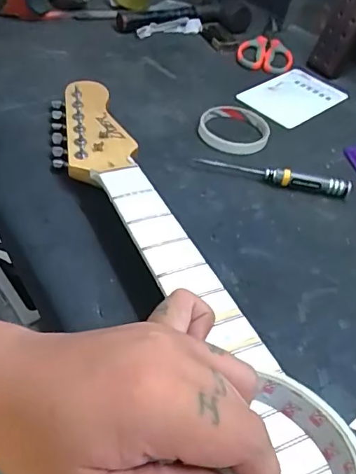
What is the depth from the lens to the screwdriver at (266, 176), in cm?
51.6
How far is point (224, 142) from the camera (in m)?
0.560
